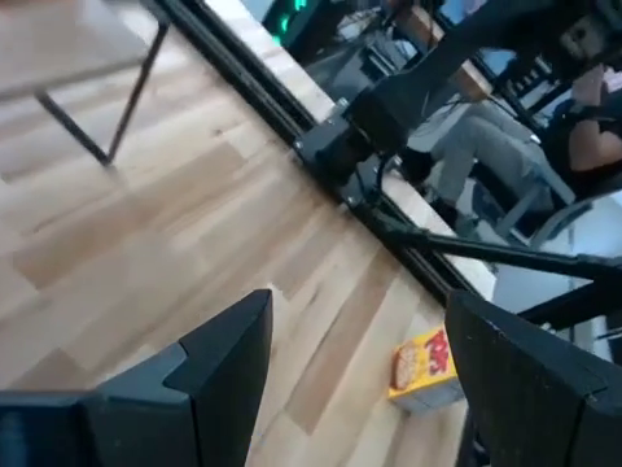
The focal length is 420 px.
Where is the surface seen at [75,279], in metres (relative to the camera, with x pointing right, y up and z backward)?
(-0.201, -0.040, -0.364)

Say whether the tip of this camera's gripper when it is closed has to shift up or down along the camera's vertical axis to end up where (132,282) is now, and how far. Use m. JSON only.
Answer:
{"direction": "down", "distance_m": 0.025}

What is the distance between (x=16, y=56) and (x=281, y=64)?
1.635 ft

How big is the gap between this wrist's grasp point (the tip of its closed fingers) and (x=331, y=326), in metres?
0.399

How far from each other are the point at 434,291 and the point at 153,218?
0.421 metres

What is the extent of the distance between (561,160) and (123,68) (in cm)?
166.6

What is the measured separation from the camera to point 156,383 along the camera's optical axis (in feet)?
0.199

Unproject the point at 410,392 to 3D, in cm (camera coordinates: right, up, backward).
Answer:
(11.3, -18.0, -46.9)

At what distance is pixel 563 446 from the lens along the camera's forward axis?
0.061 m

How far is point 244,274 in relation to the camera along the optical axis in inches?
18.33

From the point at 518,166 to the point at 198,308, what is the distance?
1.597 m

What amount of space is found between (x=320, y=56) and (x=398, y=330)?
6.738 ft

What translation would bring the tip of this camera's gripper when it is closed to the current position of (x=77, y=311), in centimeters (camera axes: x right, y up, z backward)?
(-20.7, -4.5, -24.2)

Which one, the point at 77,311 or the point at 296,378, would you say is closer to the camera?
the point at 77,311

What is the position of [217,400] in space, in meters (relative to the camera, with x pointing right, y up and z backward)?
(-0.015, -0.027, -0.067)

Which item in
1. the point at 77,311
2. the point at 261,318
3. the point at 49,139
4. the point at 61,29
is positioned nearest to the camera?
the point at 261,318

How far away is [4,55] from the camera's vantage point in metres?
0.264

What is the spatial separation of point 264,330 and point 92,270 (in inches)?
13.14

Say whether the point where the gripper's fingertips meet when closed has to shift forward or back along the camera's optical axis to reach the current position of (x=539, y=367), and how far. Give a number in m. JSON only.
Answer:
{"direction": "back", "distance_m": 0.044}

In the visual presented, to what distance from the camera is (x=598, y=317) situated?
0.528 metres

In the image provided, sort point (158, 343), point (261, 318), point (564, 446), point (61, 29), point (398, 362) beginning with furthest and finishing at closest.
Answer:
point (398, 362) → point (158, 343) → point (61, 29) → point (261, 318) → point (564, 446)

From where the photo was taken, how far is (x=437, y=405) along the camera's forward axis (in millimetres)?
469

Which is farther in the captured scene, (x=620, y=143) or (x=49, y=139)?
(x=620, y=143)

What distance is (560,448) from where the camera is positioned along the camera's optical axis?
61 millimetres

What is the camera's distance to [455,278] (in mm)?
670

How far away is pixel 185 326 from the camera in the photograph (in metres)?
0.398

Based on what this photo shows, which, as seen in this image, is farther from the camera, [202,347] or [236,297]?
[236,297]
